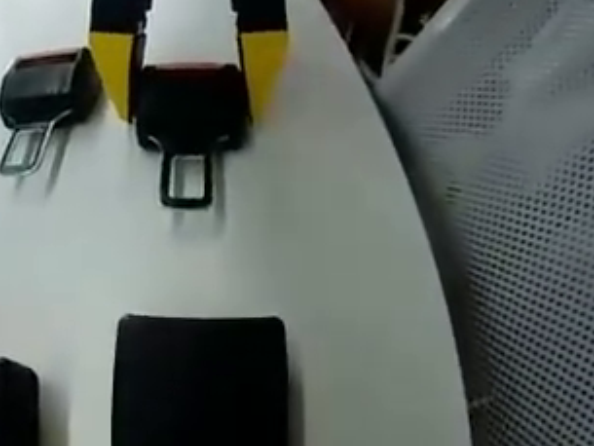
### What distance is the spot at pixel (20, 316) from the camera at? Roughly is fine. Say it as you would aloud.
Twelve centimetres

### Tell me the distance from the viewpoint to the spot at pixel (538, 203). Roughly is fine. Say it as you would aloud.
Sixteen centimetres

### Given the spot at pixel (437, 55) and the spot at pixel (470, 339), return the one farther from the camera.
The spot at pixel (437, 55)

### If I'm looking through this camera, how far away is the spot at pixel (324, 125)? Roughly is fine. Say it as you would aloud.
Twenty-one centimetres

